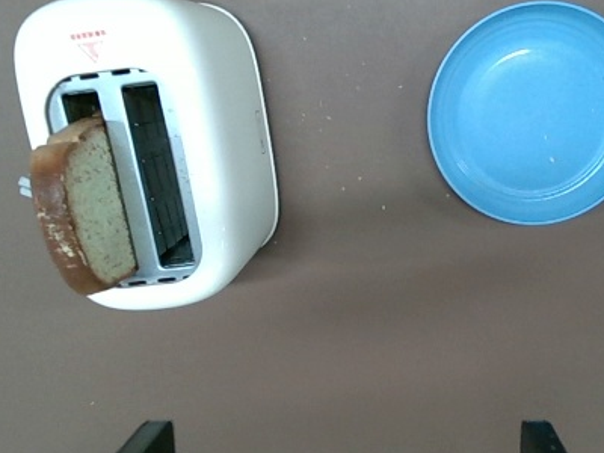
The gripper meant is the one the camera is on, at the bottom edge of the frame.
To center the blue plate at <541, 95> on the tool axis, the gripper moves 15 centimetres right and 14 centimetres up.
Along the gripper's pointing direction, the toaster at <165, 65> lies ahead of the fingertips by 23 centimetres.
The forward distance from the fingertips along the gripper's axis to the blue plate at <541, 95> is 38 centimetres.
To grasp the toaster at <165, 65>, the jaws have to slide left.
